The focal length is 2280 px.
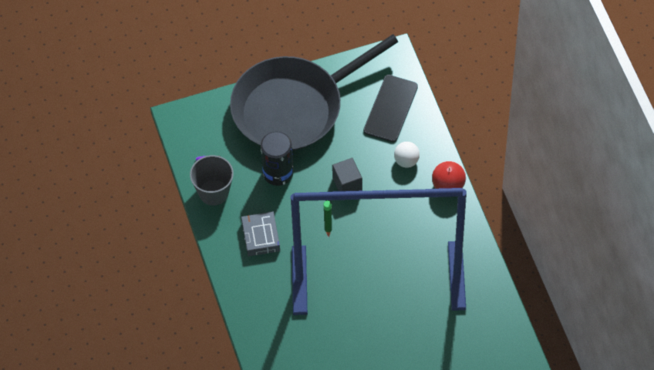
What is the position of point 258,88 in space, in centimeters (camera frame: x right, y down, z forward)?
(-15.0, -21.3, 500.7)

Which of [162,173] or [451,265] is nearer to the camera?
[451,265]

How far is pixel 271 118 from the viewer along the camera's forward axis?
16.294ft

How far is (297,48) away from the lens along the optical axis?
6.089m

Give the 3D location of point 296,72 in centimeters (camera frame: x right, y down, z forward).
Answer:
(-6.7, -24.7, 501.3)

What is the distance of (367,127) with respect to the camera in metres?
4.945

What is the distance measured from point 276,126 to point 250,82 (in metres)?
0.118

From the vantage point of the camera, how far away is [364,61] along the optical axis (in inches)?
195.92

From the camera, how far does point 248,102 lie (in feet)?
16.364

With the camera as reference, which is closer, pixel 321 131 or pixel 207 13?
pixel 321 131

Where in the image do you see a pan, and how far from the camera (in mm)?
[292, 96], 4994 mm

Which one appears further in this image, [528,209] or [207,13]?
[207,13]

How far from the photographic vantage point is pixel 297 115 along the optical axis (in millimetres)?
4969

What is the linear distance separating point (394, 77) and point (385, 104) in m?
0.073

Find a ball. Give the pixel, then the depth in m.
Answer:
(406,154), 4.858 m

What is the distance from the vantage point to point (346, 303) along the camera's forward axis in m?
4.737

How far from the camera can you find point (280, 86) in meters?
5.008

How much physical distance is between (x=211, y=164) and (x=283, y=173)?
155 mm

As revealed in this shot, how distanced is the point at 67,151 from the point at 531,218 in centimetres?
123.2
